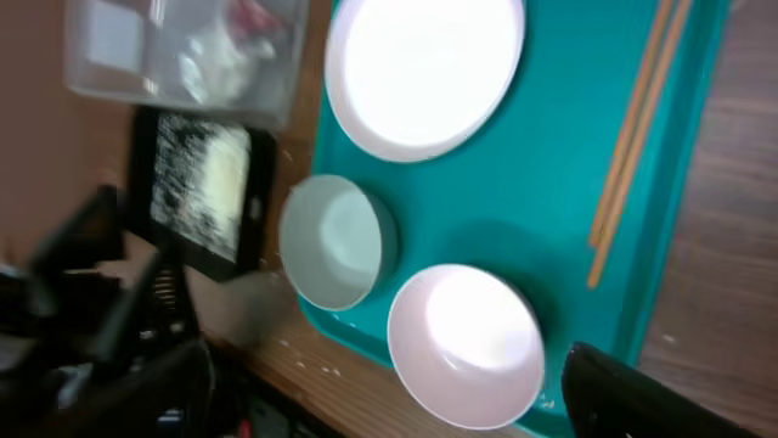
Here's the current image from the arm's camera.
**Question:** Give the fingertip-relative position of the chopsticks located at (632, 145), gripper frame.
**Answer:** 16.2 centimeters to the right, 0.7 centimeters up, 18.4 centimeters forward

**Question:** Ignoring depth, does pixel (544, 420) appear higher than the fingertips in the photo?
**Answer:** no

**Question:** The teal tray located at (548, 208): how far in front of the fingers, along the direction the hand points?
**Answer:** 19.7 centimeters

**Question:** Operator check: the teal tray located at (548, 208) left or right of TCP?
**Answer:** right

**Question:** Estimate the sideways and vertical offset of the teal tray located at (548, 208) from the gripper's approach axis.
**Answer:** 12.0 centimeters to the right, 4.4 centimeters down

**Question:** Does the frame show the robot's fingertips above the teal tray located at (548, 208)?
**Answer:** no

